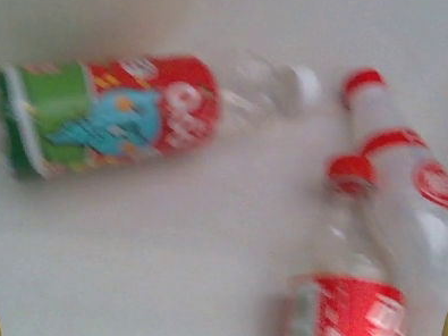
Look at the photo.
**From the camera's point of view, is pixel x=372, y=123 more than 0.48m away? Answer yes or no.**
No

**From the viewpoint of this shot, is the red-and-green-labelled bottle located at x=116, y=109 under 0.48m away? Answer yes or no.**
Yes

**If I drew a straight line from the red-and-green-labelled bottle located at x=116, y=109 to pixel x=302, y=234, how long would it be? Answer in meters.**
0.15m

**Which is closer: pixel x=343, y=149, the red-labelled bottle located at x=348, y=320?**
The red-labelled bottle located at x=348, y=320

